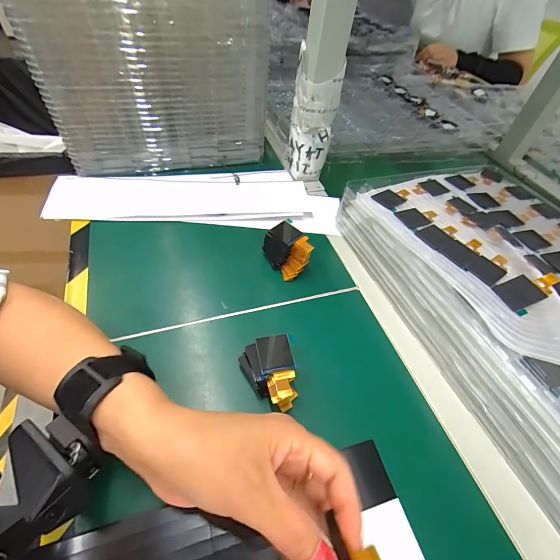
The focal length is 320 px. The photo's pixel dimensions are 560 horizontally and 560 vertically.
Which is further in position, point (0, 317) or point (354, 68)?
point (354, 68)

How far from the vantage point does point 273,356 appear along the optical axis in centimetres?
27.4

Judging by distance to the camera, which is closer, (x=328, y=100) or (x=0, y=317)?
(x=0, y=317)

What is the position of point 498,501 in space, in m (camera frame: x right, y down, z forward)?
(0.166, 0.168, 0.239)

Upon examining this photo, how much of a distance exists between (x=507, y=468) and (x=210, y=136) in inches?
19.78

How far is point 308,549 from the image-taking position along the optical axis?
148 millimetres

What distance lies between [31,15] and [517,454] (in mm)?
604

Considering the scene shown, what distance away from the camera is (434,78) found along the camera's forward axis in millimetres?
866

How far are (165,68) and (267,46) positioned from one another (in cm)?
13.0

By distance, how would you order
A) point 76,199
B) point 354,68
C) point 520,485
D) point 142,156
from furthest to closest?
1. point 354,68
2. point 142,156
3. point 76,199
4. point 520,485

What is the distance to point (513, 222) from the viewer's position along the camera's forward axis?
370mm

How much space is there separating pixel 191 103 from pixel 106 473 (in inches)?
16.15

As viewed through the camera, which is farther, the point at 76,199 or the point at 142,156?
the point at 142,156

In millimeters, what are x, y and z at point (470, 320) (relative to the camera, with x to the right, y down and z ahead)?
(166, 35, 275)

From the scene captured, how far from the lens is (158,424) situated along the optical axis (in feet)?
0.578

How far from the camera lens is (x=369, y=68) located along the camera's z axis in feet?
2.568

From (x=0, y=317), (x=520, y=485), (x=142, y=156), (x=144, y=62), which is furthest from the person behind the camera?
(x=142, y=156)

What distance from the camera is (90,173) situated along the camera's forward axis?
1.434 feet

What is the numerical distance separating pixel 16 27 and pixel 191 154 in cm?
21.3

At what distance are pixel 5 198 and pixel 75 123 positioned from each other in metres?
0.523

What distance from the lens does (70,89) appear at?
36.3cm

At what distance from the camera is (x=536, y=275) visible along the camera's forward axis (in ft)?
0.953

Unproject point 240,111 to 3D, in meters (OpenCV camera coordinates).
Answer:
(-0.055, -0.235, 0.440)
